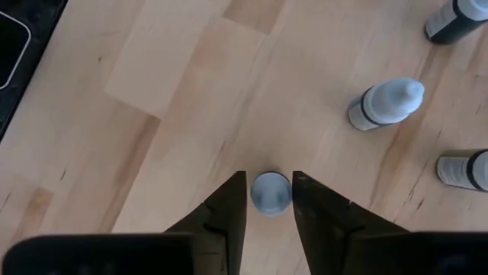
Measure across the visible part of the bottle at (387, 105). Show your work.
Actual size ≈ 1.7 cm
Edge pixels: (380, 84), (393, 123)
Apparent size = √((393 − 380)² + (123 − 84)²) = 41 px
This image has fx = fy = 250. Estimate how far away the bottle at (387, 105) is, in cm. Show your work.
Depth = focal length × actual size ÷ apparent size = 250 × 1.7 ÷ 41 = 10.4 cm
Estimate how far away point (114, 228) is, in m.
0.144
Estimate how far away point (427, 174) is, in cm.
12.6
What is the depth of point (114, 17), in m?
0.157
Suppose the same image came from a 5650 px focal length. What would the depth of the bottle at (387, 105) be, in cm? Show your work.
Depth = focal length × actual size ÷ apparent size = 5650 × 1.7 ÷ 41 = 234.3 cm
